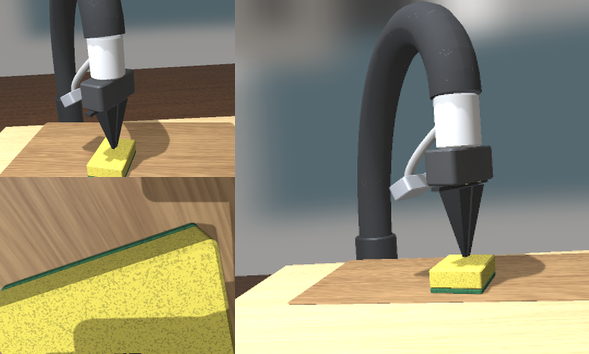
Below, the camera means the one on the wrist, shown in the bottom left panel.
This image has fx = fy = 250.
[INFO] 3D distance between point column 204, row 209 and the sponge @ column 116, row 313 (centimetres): 6.5
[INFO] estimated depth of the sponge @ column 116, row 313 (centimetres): 10.8
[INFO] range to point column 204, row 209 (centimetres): 12.2
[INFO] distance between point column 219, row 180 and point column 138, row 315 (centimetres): 7.1
